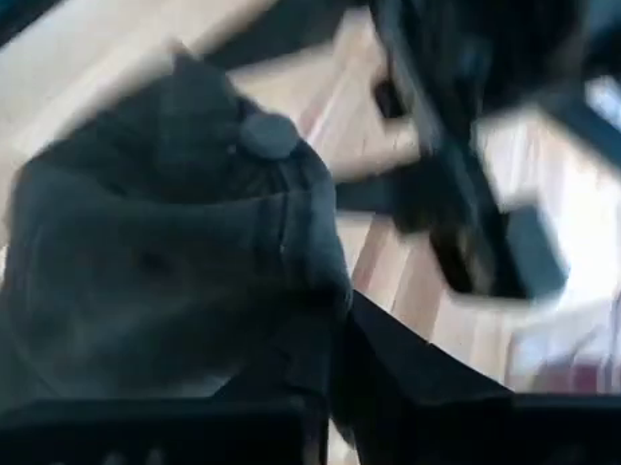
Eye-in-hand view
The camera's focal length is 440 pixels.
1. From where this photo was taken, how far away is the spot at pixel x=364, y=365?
about 7.8 cm
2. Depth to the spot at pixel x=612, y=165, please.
about 63.2 cm
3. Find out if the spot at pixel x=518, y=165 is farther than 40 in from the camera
no
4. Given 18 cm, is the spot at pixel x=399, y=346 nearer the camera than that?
yes
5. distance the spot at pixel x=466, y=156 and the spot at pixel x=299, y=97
about 29.6 cm
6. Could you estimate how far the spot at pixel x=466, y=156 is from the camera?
about 15.1 cm
